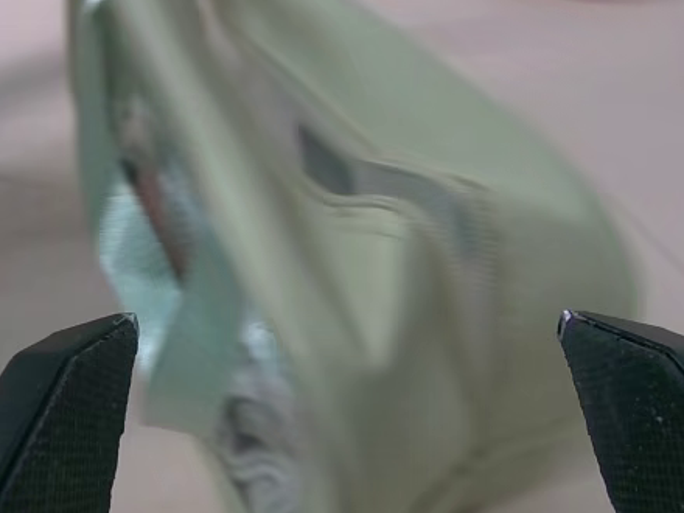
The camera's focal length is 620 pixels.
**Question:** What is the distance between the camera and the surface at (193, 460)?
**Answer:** 24.3 cm

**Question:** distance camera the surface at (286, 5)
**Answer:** 18.3 cm

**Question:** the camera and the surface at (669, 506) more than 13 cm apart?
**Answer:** No

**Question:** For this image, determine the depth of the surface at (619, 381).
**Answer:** 8.7 cm

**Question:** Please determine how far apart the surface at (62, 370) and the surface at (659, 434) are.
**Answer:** 7.3 cm

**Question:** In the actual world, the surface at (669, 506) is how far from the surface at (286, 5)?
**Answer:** 15.9 cm

